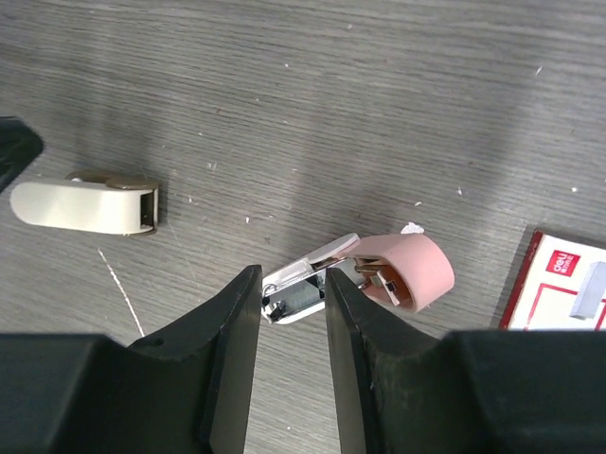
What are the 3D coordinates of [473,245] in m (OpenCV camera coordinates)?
(0.080, 0.006, 0.169)

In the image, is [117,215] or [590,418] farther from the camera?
[117,215]

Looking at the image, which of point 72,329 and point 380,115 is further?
point 72,329

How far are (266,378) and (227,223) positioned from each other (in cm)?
9.2

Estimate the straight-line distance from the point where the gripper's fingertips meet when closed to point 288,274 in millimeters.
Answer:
38

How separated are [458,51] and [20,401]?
17.8 centimetres

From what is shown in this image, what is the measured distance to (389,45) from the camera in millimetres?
161

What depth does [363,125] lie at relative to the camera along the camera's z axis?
171 mm

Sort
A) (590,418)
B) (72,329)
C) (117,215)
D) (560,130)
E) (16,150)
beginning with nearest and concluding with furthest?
(590,418) → (16,150) → (560,130) → (117,215) → (72,329)

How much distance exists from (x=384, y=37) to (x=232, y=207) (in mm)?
108

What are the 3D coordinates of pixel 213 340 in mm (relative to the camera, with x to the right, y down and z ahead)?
(-17, 22, 76)

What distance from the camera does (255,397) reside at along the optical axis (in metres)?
0.22

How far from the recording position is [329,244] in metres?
0.18

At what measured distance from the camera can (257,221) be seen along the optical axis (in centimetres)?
19.5

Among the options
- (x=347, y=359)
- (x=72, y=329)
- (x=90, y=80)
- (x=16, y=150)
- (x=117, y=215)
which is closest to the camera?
(x=347, y=359)

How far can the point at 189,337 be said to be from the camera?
0.08 m

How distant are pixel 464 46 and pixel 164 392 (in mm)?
168

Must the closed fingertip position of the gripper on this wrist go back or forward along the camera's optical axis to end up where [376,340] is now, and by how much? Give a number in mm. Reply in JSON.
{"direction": "back", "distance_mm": 74}

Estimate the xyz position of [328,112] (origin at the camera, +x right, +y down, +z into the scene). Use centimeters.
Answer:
(1.4, -5.6, 17.4)

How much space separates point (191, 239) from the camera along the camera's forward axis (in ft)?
0.68

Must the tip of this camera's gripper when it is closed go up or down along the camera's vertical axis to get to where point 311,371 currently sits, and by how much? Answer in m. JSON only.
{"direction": "down", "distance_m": 0.059}

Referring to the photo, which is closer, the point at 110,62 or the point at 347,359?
the point at 347,359

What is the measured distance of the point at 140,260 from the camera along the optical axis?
0.22 meters

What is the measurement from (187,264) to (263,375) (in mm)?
77

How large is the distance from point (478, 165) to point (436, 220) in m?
0.03

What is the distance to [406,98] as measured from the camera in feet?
0.54

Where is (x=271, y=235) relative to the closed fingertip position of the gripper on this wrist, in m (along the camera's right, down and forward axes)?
(-0.012, -0.016, 0.045)
